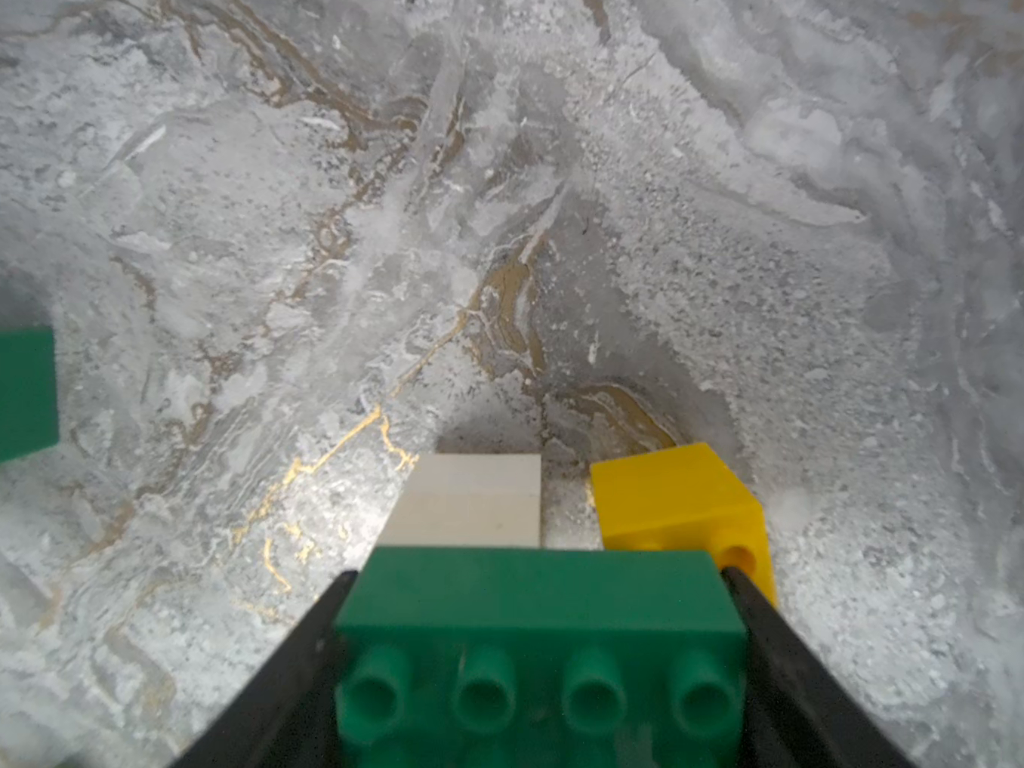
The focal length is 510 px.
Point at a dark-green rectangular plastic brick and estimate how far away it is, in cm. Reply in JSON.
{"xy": [532, 660], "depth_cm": 6.9}
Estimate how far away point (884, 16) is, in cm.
11.6
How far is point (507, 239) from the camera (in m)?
0.12
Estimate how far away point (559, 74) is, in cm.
11.9
